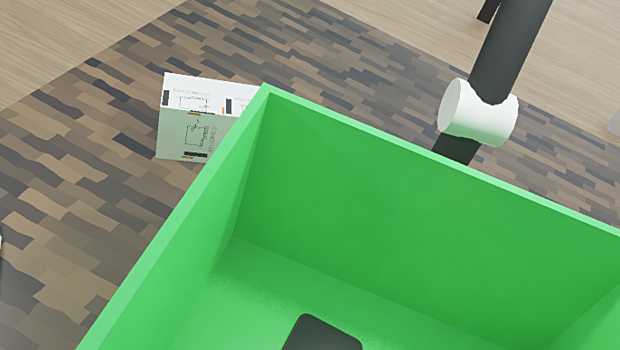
The box at pixel 198,115 sits 667 millimetres from the camera.
The vector from the box at pixel 198,115 to the surface at 383,205 has a length of 257 millimetres.
The z-distance from the camera to the surface at 391,283 is 627 millimetres.
The camera's distance to the surface at 383,205 comes out to 553 millimetres.
As the crow flies, the surface at 213,310 to the surface at 448,300 is 257 millimetres.
The 3D distance between the surface at 404,269 and the surface at 391,283 comes to 32 millimetres.
Measured in 3D, the distance from the surface at 295,305 to the surface at 214,336 is 94 millimetres.
